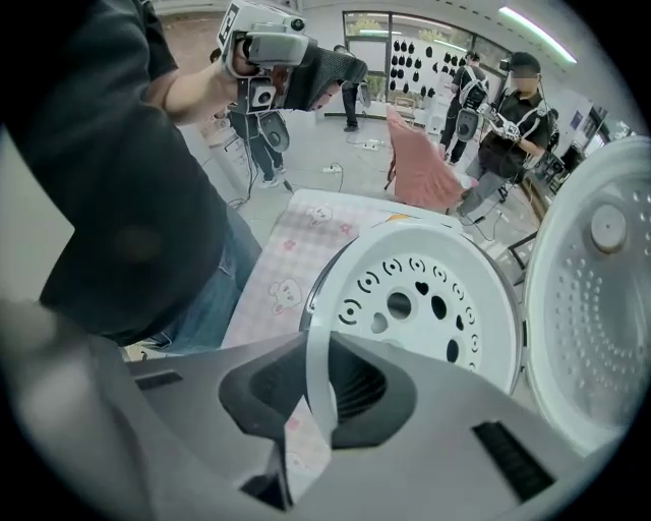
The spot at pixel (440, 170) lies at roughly 78.0 centimeters from the camera.
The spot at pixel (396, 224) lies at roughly 13.3 centimeters from the camera.
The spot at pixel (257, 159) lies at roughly 162.5 centimeters from the camera.
